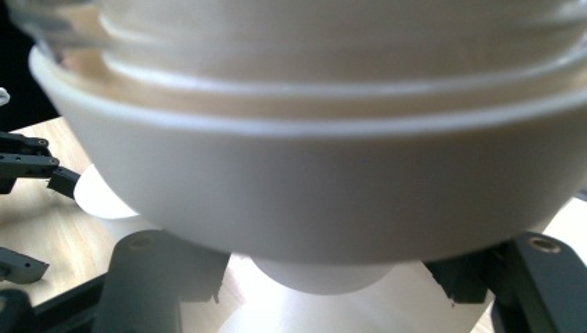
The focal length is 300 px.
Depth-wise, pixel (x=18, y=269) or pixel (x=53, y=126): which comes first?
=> pixel (x=18, y=269)
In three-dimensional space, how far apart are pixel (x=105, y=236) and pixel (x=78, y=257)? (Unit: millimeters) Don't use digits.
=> twenty-five millimetres
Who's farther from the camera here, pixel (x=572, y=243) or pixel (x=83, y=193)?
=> pixel (x=572, y=243)
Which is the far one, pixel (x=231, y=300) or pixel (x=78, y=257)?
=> pixel (x=78, y=257)
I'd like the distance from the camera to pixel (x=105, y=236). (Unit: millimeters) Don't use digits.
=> two hundred fifty-nine millimetres
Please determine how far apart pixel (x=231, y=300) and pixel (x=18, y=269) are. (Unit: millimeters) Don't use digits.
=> one hundred forty-nine millimetres
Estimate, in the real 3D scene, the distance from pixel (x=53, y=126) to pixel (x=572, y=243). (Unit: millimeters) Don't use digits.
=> six hundred twenty-one millimetres
